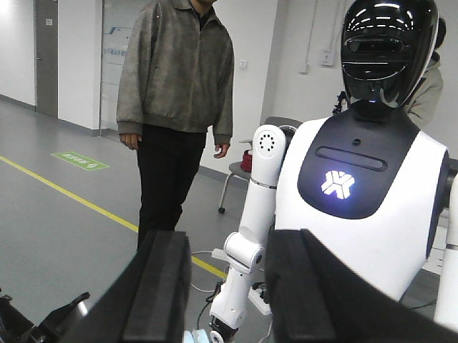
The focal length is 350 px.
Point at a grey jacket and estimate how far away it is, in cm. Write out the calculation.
Pixel: (175, 86)
Endpoints: (125, 63), (233, 75)
Size in pixels = √((233 - 125)² + (75 - 63)²) = 109 px
Actual size ≈ 57.1 cm
Distance from the camera = focal length · actual size / size in pixels = 350 · 57.1 / 109 = 183.3 cm
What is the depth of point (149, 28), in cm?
160.9
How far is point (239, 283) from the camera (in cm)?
91.4
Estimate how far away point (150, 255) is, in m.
0.099
